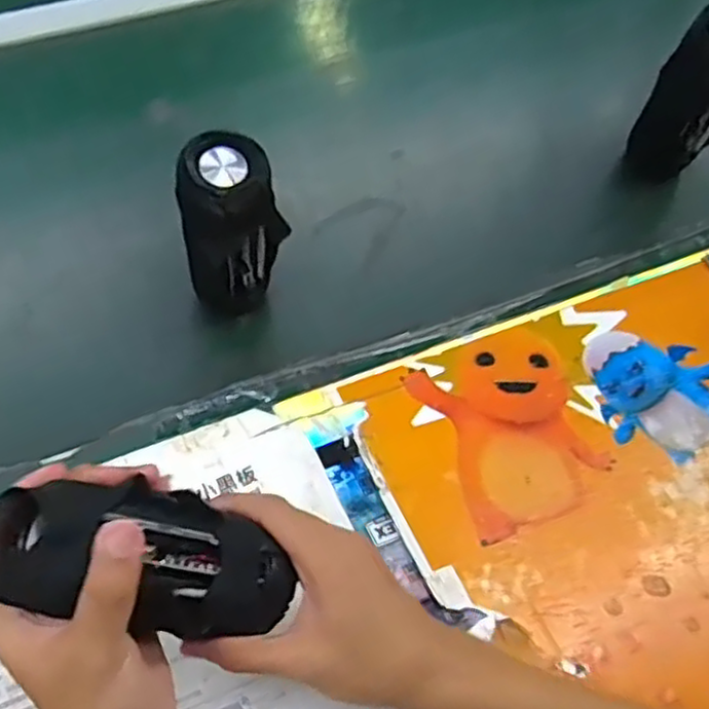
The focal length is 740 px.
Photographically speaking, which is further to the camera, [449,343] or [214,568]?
[449,343]

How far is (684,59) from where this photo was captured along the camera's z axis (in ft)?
2.26

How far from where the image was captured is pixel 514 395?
0.59m

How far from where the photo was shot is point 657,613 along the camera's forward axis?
50.8 cm

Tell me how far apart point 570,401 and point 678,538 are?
0.13 metres

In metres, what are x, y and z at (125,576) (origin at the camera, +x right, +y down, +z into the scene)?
(-0.107, 0.104, 0.327)

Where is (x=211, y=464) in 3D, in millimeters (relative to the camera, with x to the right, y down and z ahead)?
(-107, 83, 536)

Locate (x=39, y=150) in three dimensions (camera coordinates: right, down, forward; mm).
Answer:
(-367, -233, 863)

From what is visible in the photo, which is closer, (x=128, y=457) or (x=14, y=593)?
(x=14, y=593)

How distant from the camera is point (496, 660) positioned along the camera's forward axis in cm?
41.1

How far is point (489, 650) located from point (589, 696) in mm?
58

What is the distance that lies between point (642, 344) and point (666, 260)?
105 millimetres

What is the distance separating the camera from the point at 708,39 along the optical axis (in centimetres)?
66.8

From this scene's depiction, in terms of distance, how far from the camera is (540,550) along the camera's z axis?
0.52 meters

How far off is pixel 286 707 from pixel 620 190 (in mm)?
603

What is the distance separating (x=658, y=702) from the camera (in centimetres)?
47.7

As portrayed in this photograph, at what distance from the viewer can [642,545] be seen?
0.54 meters

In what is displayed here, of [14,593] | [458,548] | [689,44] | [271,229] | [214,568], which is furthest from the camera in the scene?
[689,44]

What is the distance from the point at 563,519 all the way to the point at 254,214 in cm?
31.6

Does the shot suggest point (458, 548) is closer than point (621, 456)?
Yes

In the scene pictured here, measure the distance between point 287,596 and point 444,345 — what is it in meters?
0.28

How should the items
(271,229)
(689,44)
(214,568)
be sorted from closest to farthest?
1. (214,568)
2. (271,229)
3. (689,44)

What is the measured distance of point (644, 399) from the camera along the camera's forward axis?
0.60 metres
